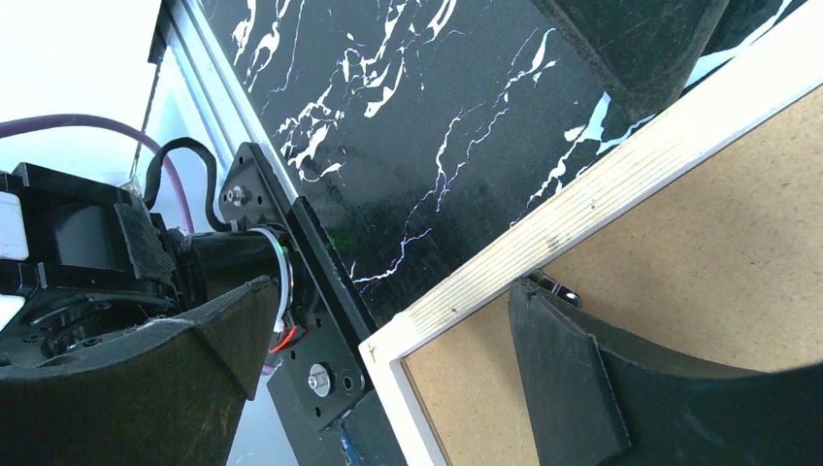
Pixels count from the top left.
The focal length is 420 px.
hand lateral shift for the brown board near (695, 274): right by 8.6 cm
